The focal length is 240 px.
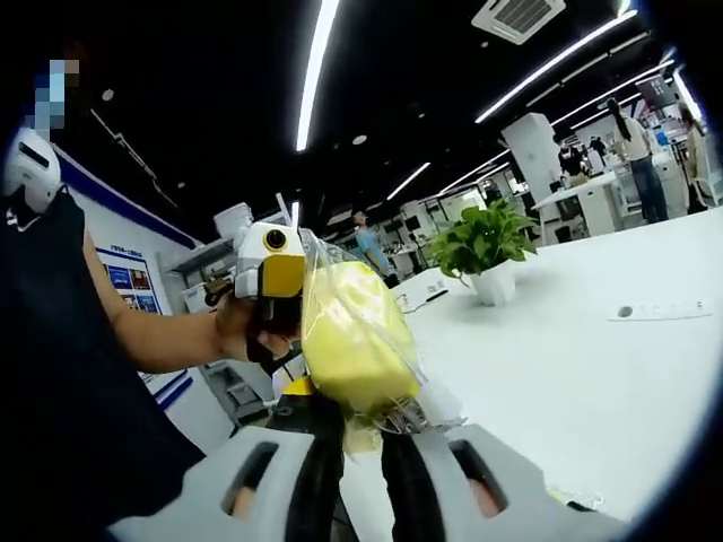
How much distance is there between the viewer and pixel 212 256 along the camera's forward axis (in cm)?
226.9

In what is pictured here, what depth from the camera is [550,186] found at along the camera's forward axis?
342.6 cm

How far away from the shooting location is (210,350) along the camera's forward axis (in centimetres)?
24.0

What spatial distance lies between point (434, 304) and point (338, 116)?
2.674 metres

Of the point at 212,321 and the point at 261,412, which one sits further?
the point at 261,412

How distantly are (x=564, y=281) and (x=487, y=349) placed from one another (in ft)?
1.162

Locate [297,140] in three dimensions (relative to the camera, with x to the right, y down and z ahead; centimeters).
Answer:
(-78.7, -151.7, 250.0)

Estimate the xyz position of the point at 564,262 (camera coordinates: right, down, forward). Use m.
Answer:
(0.731, -0.014, 0.635)

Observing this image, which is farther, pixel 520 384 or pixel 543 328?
pixel 543 328

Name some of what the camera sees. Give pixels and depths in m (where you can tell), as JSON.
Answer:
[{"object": "flat socket strip", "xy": [661, 308]}, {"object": "white table", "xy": [588, 373]}, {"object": "yellow silicone block", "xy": [350, 333], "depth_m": 0.079}, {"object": "potted plant", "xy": [484, 243], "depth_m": 0.607}]

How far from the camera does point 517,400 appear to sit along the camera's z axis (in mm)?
285

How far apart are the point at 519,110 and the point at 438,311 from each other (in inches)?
211.60

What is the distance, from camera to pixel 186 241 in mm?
2785

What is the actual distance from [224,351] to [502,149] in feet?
20.744

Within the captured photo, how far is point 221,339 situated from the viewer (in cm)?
23.6

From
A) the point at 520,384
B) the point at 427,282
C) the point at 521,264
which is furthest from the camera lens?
the point at 427,282

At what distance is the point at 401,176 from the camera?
5.322 metres

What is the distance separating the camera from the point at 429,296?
44.79 inches
